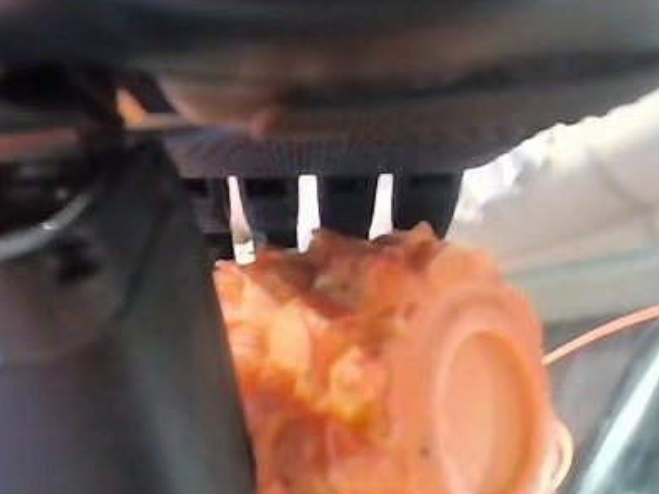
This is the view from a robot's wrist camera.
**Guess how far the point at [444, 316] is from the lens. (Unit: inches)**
3.4in

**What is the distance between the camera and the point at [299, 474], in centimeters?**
7.5cm

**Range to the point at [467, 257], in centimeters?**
9.3cm

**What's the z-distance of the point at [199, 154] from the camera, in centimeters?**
7.3cm

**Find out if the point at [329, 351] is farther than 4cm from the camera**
Yep

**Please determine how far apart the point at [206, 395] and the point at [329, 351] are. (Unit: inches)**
1.0in

